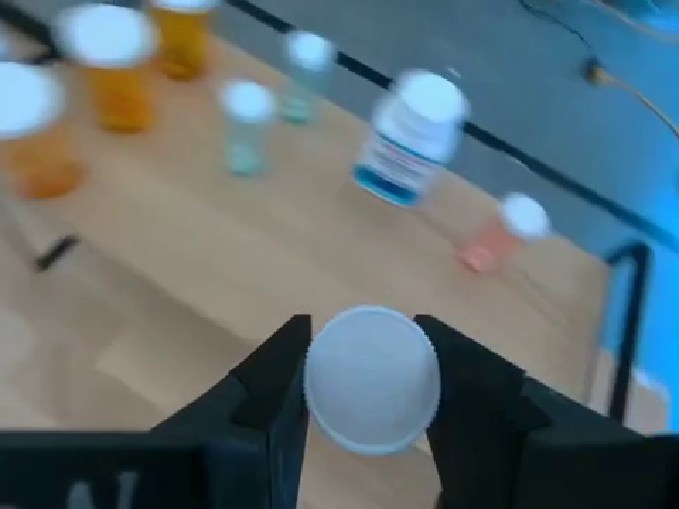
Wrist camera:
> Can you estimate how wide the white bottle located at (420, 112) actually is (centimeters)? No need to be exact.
Best guess: 6 centimeters.
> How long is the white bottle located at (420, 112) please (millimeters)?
Around 90 millimeters, longest side.
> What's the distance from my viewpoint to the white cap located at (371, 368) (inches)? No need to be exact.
The depth is 4 inches.
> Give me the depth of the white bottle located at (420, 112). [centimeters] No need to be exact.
About 27 centimeters from the camera.
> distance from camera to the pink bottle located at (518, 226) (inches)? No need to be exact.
Maybe 11 inches.
